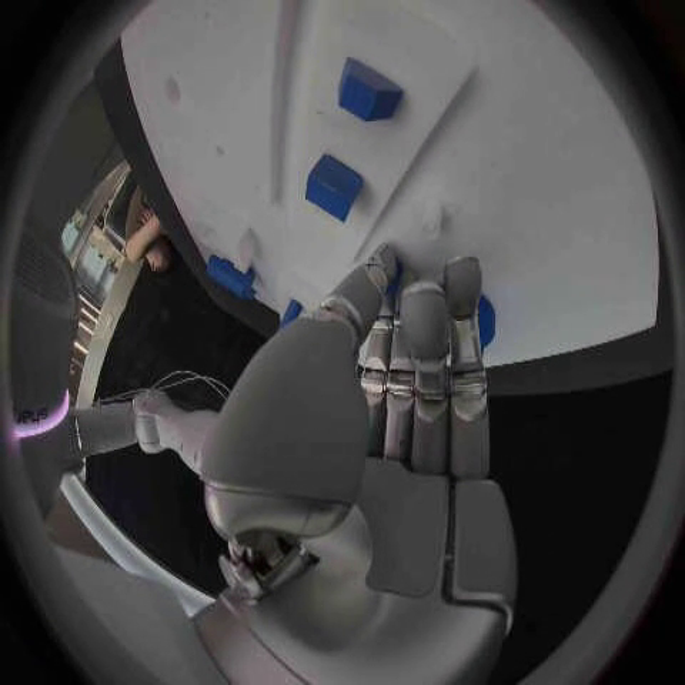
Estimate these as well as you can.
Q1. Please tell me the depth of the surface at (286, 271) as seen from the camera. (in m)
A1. 0.193

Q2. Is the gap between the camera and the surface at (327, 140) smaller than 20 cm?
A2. yep

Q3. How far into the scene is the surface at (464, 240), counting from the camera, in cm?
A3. 9.2

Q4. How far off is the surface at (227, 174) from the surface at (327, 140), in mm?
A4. 86

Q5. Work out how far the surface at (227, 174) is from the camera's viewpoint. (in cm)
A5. 10.5

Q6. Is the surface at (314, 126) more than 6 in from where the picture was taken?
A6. nope

